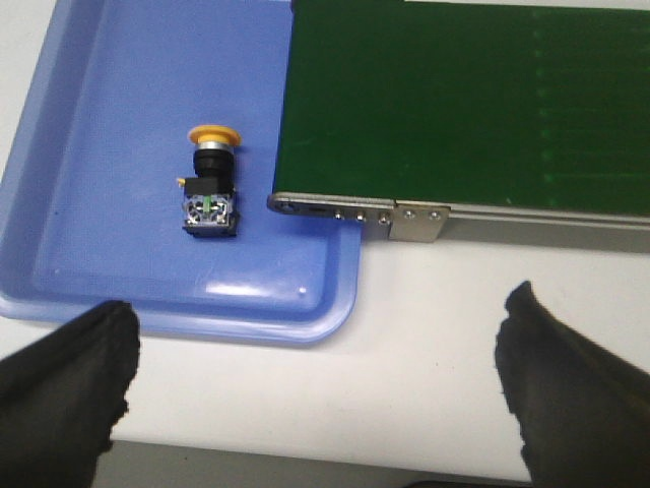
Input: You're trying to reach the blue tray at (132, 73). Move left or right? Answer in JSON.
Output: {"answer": "left"}
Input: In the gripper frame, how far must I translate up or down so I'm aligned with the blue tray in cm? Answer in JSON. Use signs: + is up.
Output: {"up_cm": 4.2}
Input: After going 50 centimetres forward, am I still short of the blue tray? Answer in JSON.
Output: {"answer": false}
